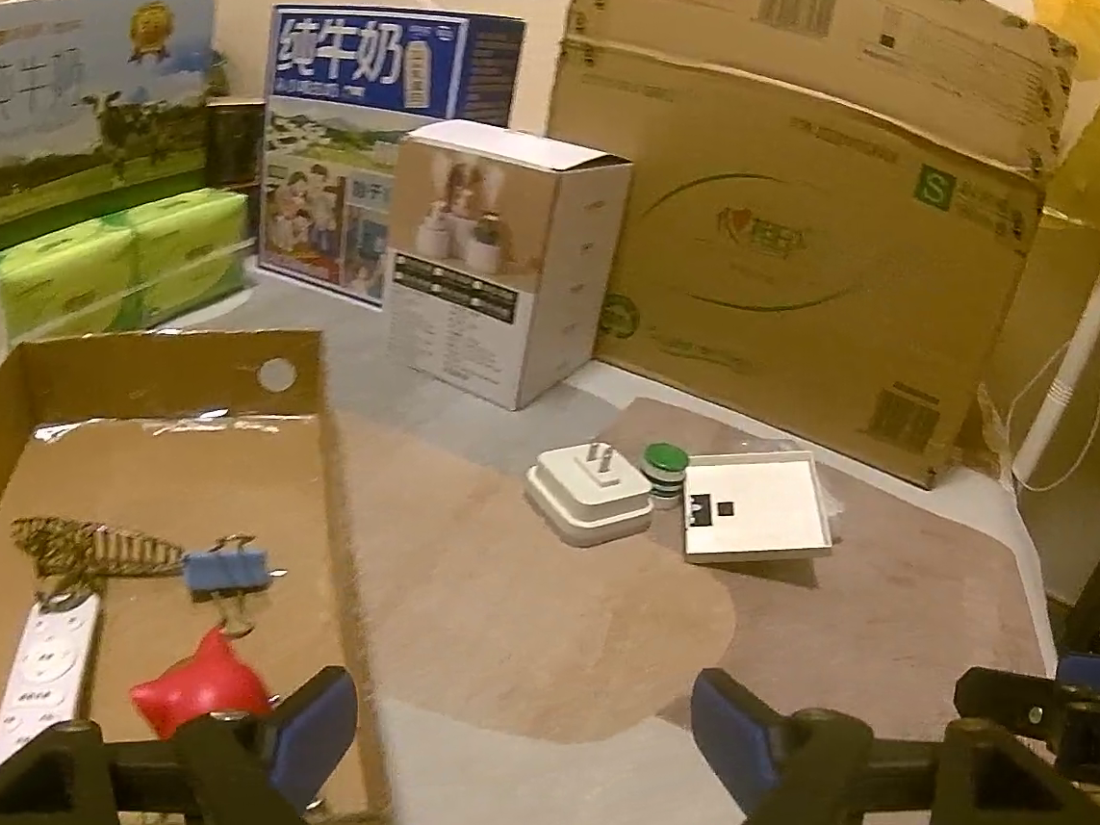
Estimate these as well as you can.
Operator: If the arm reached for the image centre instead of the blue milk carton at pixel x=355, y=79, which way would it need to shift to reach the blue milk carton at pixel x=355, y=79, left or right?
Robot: left
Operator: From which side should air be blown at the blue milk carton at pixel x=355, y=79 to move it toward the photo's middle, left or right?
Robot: left
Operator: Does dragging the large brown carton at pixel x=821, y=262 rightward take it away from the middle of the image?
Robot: yes
